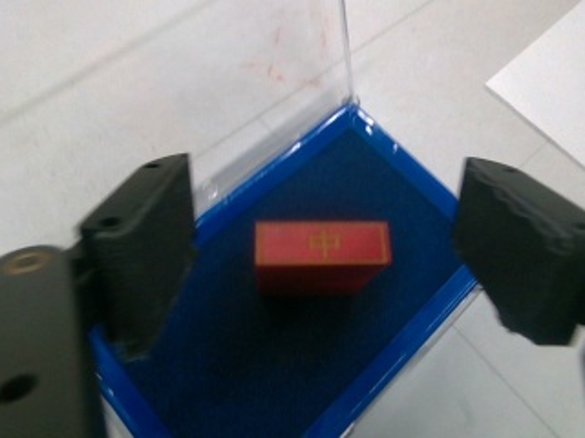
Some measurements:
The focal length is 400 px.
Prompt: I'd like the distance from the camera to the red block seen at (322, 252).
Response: approx. 96 mm

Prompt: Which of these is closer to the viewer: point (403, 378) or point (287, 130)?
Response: point (403, 378)

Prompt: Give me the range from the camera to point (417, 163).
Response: approx. 151 mm

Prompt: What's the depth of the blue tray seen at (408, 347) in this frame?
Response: approx. 126 mm

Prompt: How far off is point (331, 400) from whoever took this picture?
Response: approx. 121 mm

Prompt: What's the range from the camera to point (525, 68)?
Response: approx. 191 mm

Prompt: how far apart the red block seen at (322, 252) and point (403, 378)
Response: approx. 71 mm

